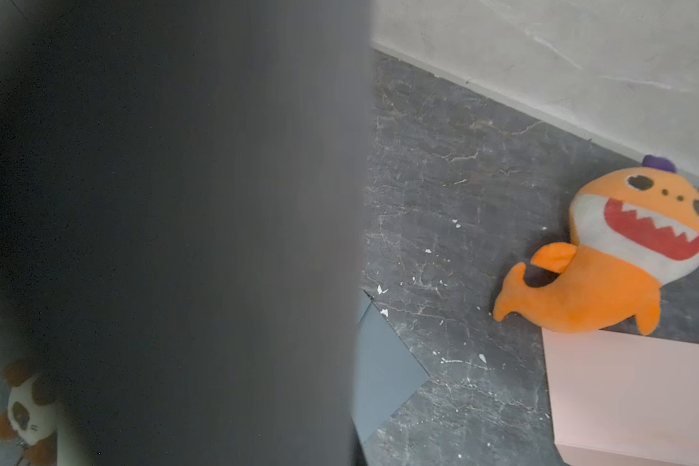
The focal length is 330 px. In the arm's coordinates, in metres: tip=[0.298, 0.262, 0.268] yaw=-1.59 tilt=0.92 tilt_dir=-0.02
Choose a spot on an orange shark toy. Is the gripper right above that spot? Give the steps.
Orange shark toy: pixel (641, 219)
Going straight down, the gripper lands at: (335, 414)
Offset right in the image ≈ 0.294 m
Offset up in the image ≈ 0.163 m
Image right, in the arm's axes = (cos(yaw), sin(yaw)) = (cos(-1.59), sin(-1.59)) = (-0.019, -1.000)
Image up, in the arm's axes = (-sin(yaw), cos(yaw)) = (1.000, -0.019)
Move = offset right · image right + offset up · image up = 0.294 · (-0.019, -1.000) + 0.163 · (1.000, -0.019) = (0.157, -0.297) m
Target = tip + move = (0.298, 0.262) + (0.157, -0.297) = (0.455, -0.035) m
Distance to move = √(0.157² + (-0.297)²) = 0.336 m
Lined up (within 0.02 m)? 0.336 ≥ 0.02, so no
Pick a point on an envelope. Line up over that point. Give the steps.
Envelope: pixel (664, 422)
Going straight down, the gripper lands at: (335, 414)
Offset right in the image ≈ 0.328 m
Offset up in the image ≈ -0.002 m
Image right, in the arm's axes = (cos(yaw), sin(yaw)) = (cos(-1.59), sin(-1.59)) = (-0.019, -1.000)
Image up, in the arm's axes = (-sin(yaw), cos(yaw)) = (1.000, -0.019)
Move = offset right · image right + offset up · image up = 0.328 · (-0.019, -1.000) + (-0.002) · (1.000, -0.019) = (-0.008, -0.328) m
Target = tip + move = (0.298, 0.262) + (-0.008, -0.328) = (0.290, -0.066) m
Distance to move = √((-0.008)² + (-0.328)²) = 0.328 m
Lined up already (within 0.02 m)? 0.328 ≥ 0.02, so no
